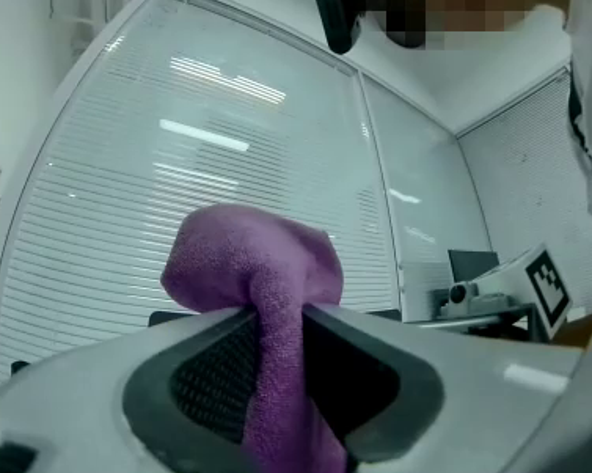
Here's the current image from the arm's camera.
Q1. Tell me the distance from the camera to the cloth at pixel (256, 263). Reply in plain English.
A1. Looking through the camera, the cloth at pixel (256, 263) is about 4 inches away.

Q2. Is pixel (471, 181) nearer to the camera than pixel (225, 370), or the other way round? Reply in plain English.
A2. Of pixel (225, 370) and pixel (471, 181), the shallower in depth is pixel (225, 370).

Q3. Looking at this photo, what's the depth of pixel (280, 71)? Reply in plain English.
A3. The image puts pixel (280, 71) at a depth of 36 inches.

Q4. What's the camera depth reading for pixel (63, 143)? Reply in plain English.
A4. As far as I can tell, pixel (63, 143) is 17 inches from the camera.

Q5. How far is pixel (460, 293) from where the picture was taken? Reply in plain English.
A5. Looking through the camera, pixel (460, 293) is about 8 inches away.

